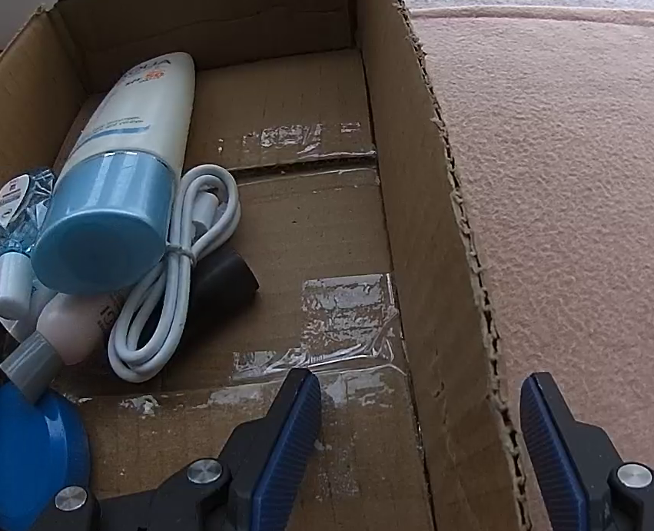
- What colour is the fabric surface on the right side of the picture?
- The fabric surface is pale pink.
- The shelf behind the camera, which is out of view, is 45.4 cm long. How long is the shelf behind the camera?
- 45.4 cm
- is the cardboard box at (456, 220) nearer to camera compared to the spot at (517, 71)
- Yes.
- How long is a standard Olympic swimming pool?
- A standard Olympic swimming pool is 50 metres long.
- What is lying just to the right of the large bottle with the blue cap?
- It is a white cable, coiled up and tied in a bundle.
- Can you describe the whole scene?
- An open container holds several bottles and tubes along with a bundled cord, all gathered towards the left. Strips of clear tape and torn patches show on its base. Two gripper fingers reach in from the bottom of the view, one on either side of the container's wall, and a soft cloth surface lies outside it.
